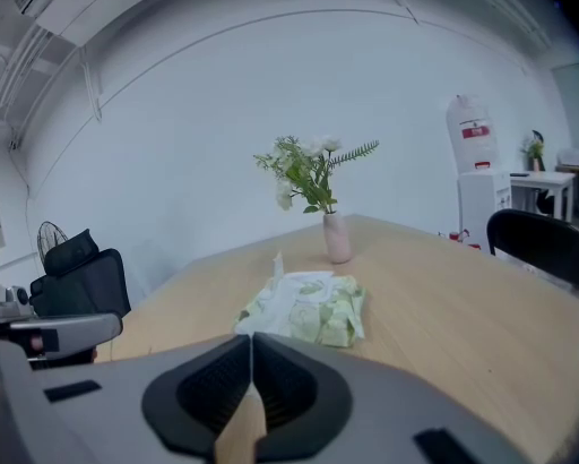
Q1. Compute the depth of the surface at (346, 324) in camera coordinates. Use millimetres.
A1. About 177mm.

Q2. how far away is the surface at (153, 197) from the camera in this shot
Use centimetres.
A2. About 83.5cm.

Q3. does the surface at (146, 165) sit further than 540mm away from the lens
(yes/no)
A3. Yes.

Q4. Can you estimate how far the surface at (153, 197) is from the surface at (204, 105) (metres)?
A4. About 0.618m.

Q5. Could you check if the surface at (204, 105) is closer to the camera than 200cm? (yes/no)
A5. Yes.

